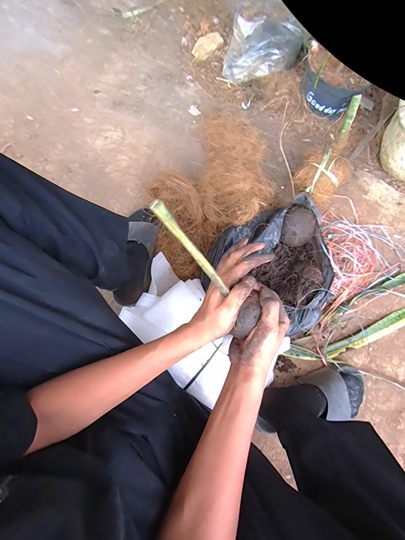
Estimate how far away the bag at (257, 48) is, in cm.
70.0
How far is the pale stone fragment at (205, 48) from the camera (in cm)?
75.7
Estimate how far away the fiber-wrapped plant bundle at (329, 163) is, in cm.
61.9
